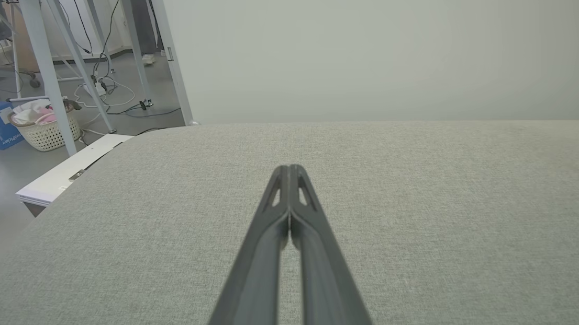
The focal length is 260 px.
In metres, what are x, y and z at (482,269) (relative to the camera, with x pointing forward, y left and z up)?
(0.224, -0.167, -0.093)

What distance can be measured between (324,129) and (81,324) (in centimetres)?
39.0

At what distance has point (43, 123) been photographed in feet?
3.510

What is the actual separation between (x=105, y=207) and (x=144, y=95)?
1.652 meters

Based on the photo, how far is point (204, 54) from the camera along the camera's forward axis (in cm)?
64.5

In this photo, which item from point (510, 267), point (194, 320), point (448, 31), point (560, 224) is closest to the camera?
point (194, 320)

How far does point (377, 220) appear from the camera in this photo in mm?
268

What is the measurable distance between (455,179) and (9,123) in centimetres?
188.2

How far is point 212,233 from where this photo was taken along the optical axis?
264 mm

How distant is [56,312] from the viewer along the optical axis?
0.669 feet

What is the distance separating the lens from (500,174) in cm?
32.1

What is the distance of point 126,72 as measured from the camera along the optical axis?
2177mm

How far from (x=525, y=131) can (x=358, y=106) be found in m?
0.355

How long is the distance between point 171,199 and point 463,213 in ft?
1.077

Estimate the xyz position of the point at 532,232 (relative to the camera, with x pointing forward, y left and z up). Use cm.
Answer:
(25.1, -23.9, -6.9)

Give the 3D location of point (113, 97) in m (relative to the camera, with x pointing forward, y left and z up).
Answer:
(1.720, 1.247, 0.463)

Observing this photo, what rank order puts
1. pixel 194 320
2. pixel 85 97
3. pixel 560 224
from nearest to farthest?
pixel 194 320 < pixel 560 224 < pixel 85 97

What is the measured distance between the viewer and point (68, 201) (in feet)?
1.078

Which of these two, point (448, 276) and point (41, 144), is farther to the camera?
point (41, 144)

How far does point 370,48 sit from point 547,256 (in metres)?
0.522

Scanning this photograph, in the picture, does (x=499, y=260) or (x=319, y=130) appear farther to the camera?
(x=319, y=130)

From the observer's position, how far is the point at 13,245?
10.78 inches

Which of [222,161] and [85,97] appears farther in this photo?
[85,97]
